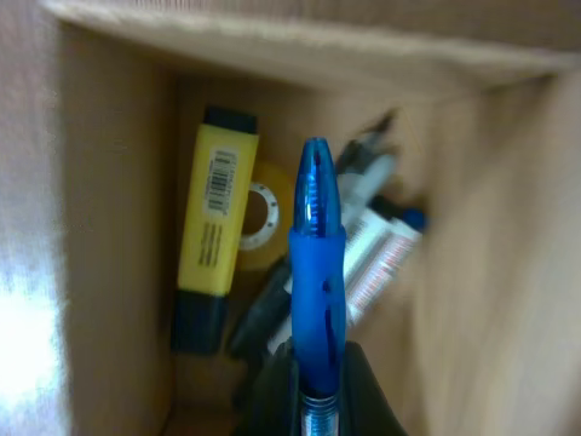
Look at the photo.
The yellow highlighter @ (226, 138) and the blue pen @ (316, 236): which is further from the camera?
yellow highlighter
